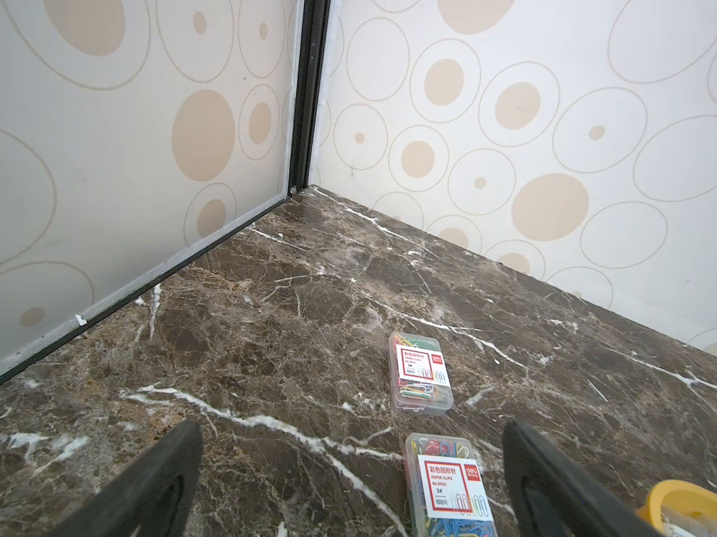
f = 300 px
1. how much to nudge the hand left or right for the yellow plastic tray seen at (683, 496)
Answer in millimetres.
right: 223 millimetres
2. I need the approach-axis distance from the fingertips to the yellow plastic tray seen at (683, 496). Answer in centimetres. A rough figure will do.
approx. 5 centimetres
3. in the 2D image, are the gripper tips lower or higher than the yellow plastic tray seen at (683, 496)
higher
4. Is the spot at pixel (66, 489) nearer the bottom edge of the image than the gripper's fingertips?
yes
